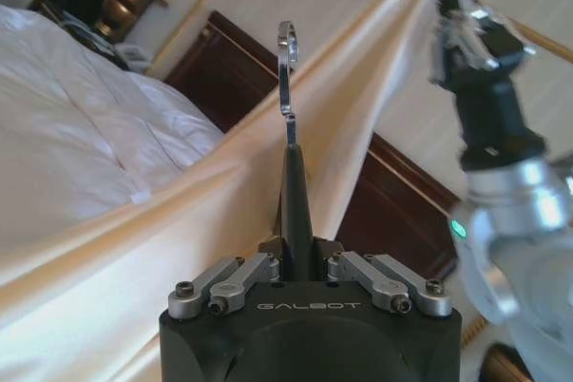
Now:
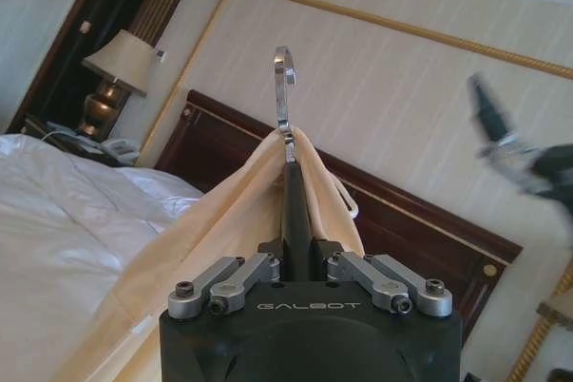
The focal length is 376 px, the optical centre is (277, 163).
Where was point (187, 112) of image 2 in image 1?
[206, 33]
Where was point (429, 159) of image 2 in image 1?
[435, 128]
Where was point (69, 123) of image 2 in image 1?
[86, 18]
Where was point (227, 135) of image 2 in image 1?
[241, 63]
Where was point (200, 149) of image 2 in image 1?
[212, 72]
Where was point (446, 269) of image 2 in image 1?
[422, 235]
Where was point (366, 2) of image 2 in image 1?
out of view
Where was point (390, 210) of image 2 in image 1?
[383, 169]
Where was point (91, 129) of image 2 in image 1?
[107, 30]
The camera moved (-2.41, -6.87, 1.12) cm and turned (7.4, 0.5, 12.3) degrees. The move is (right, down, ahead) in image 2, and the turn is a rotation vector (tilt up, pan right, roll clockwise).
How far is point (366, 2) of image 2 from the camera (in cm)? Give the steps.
In image 1: out of view, so can't triangulate
Depth by eye ≈ 213.7 cm
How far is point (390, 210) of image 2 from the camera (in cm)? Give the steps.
In image 1: (383, 169)
Lens distortion: small
Without the rotation = (383, 169) rotated by (-7.4, -0.5, -12.3) degrees = (384, 195)
Parallax in y = 195 − 210 = -15 px
Pixels from centre = 195 − 163 = 32 px
Depth = (focal length × move down − pixels from centre × move ahead) ÷ parallax = (376 × (-6.87) − 32 × 1.12) ÷ (-15) = (-2583.12 − 35.84) ÷ (-15) = -2618.96 ÷ (-15) = 174.6 cm
